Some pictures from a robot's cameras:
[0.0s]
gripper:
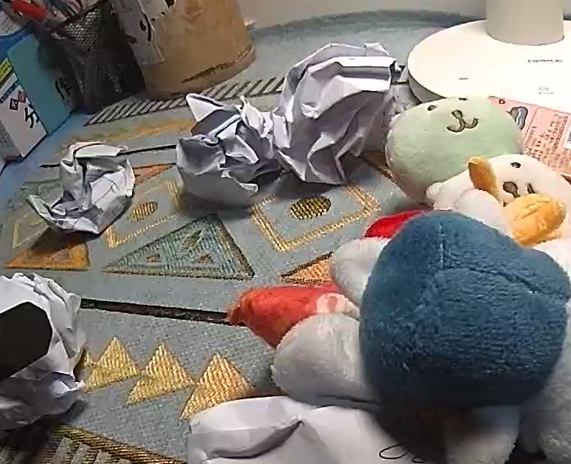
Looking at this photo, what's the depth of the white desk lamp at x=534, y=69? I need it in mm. About 245 mm.
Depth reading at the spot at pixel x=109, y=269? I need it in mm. About 242 mm.
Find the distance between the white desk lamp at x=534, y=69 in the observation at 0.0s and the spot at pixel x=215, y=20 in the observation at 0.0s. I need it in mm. About 234 mm.
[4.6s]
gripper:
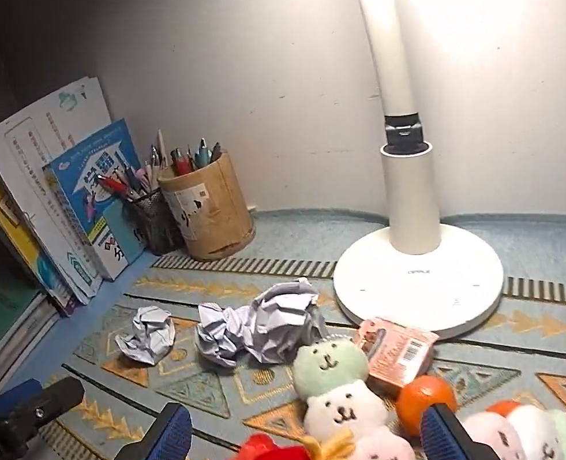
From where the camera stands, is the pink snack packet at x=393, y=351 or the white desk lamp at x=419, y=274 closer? The pink snack packet.
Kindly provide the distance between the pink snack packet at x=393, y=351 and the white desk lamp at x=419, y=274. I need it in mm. About 95 mm.
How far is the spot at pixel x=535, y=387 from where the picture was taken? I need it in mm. About 185 mm.
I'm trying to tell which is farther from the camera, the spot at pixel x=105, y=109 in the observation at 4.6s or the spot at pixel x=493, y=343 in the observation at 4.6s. The spot at pixel x=105, y=109 in the observation at 4.6s.
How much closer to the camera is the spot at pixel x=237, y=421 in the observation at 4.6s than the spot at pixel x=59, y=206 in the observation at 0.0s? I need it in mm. 44 mm.
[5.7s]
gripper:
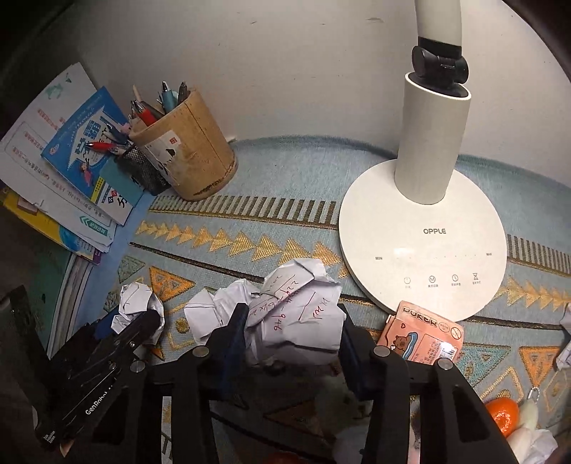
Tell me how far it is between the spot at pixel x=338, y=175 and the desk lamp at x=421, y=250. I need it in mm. About 116 mm.
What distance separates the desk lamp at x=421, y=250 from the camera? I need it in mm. About 143 mm.
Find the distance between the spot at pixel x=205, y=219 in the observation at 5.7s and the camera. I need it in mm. About 241 mm.
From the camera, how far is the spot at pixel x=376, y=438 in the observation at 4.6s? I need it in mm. About 169 mm.
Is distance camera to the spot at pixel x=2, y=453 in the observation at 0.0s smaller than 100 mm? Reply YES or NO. NO.
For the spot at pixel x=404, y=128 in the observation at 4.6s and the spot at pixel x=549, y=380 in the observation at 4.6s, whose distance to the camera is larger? The spot at pixel x=404, y=128 in the observation at 4.6s.
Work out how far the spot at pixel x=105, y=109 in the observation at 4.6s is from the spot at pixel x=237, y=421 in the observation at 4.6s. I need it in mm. About 517 mm.
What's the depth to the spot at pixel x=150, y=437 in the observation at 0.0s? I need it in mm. About 157 mm.
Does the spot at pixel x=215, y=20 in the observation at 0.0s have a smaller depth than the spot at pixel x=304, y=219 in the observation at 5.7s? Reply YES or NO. NO.
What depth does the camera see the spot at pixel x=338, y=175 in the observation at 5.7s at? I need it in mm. About 214 mm.
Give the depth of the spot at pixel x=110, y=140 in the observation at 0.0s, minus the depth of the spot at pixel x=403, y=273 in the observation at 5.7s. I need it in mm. 237 mm.
